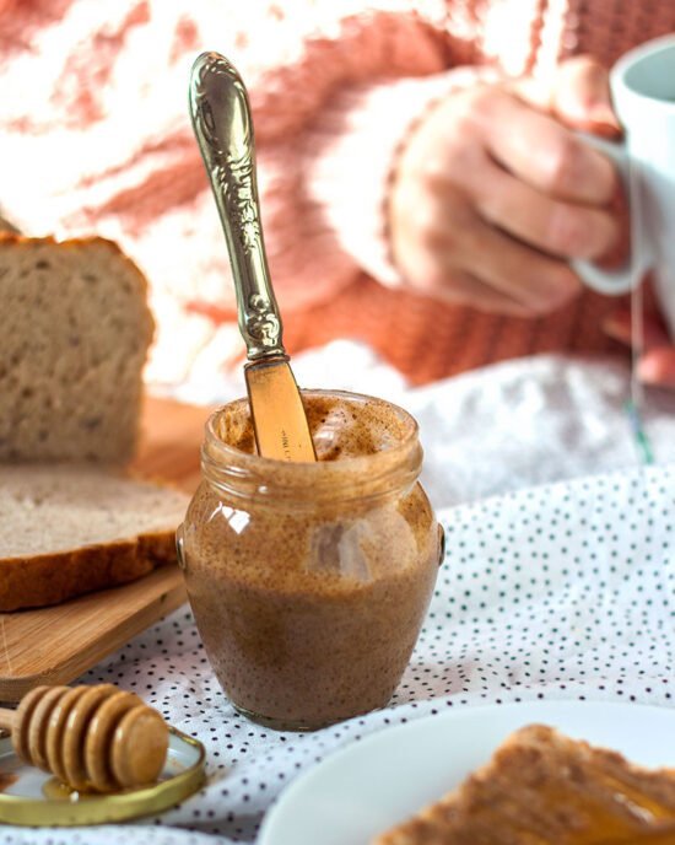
Estimate the distance between the camera and the mug handle at (630, 267).
A. 37.4 cm
B. 158.6 cm
C. 77.0 cm
C

Check: the glass jar nearer than 32 cm to camera?
A. No
B. Yes
A

Tell me the distance from the camera to the butter knife.
A. 40.0 cm
B. 57.0 cm
B

Depth comparison between the surface at (493, 463) and the jar rim: which is farther?
A. the surface at (493, 463)
B. the jar rim
A

Which sits in front relative to the camera, the surface at (249, 435) or the surface at (97, 397)?
A. the surface at (249, 435)
B. the surface at (97, 397)
A

How far do you reckon the mug handle at (630, 267) is from the jar rim at (318, 468)?
A. 13.0 cm
B. 27.0 cm
C. 6.3 cm
D. 55.7 cm
B

What depth would a depth sensor at the camera report for the surface at (298, 317)?
A. 24.4 cm
B. 50.5 cm
C. 104.8 cm
C

